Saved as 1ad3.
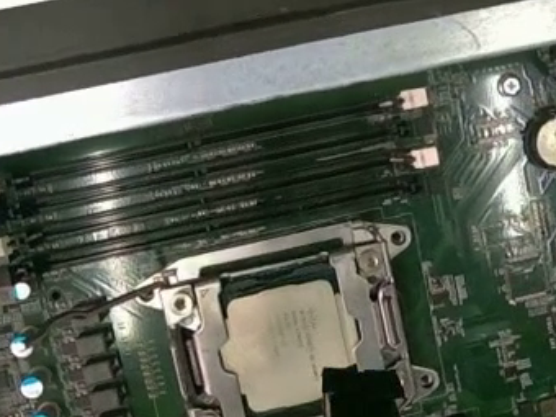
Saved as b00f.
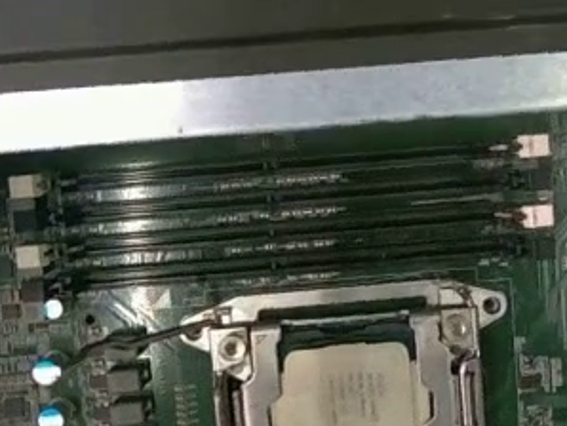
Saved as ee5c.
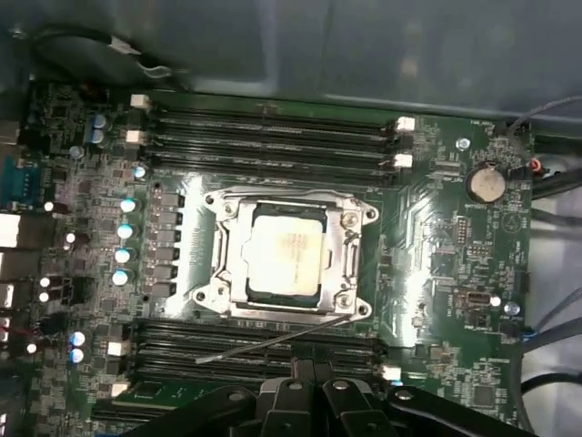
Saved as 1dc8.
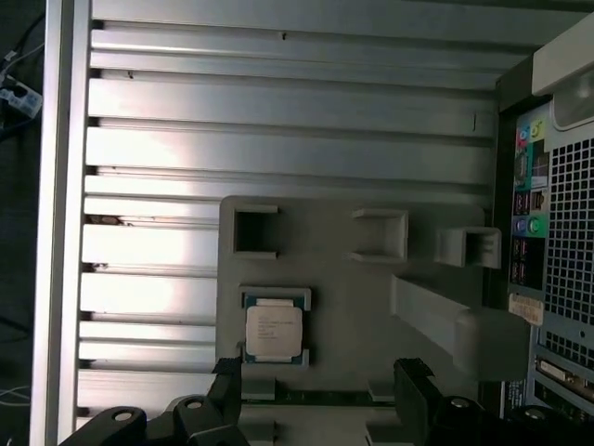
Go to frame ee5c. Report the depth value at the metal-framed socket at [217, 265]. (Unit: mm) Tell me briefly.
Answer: The metal-framed socket at [217, 265] appears at a camera distance of 207 mm.
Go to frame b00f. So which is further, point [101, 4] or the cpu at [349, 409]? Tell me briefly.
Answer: For point [101, 4] versus the cpu at [349, 409], the deeper object is the cpu at [349, 409].
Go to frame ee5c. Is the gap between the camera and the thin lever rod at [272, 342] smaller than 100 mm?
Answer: no
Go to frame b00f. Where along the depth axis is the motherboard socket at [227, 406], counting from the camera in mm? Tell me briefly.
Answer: In camera coordinates, the motherboard socket at [227, 406] has a depth of 243 mm.
